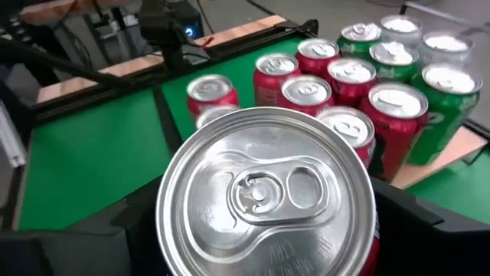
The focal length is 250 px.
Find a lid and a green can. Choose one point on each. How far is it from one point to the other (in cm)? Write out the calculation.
Lid: pixel (266, 213), depth ≈ 5.9 cm
Green can: pixel (449, 87), depth ≈ 26.1 cm
Difference in the image plane ≈ 22.6 cm
Depth difference = 26.1 − 5.9 = 20.2 cm
Straight-line distance = √(difference in the image plane² + depth difference²) = √(22.6² + 20.2²) = 30.3 cm
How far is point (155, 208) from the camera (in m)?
0.071
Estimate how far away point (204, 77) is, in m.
0.316
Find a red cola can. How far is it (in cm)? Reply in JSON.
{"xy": [395, 104], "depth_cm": 25.0}
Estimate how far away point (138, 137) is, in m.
0.497
